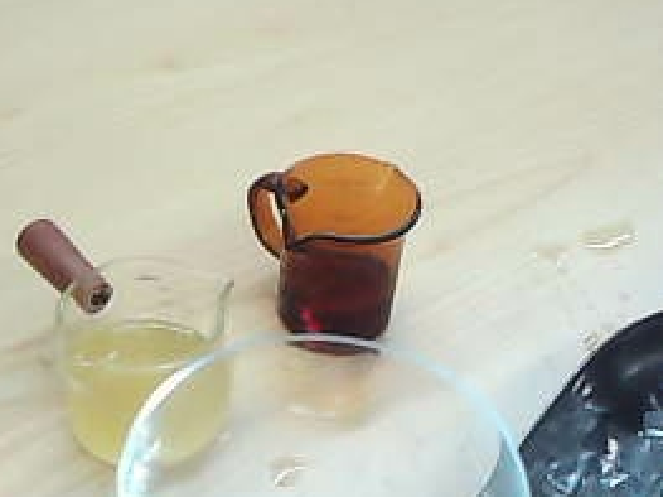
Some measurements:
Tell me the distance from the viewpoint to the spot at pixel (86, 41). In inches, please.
Roughly 25.4 inches.
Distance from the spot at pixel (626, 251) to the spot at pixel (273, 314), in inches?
Around 6.9 inches, point to point.
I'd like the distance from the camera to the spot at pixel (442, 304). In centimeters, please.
The spot at pixel (442, 304) sits about 50.6 centimeters away.
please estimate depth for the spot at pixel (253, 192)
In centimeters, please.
Roughly 48.1 centimeters.
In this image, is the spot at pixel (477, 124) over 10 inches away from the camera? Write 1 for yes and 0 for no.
1
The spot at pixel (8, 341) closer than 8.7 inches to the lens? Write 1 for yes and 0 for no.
0
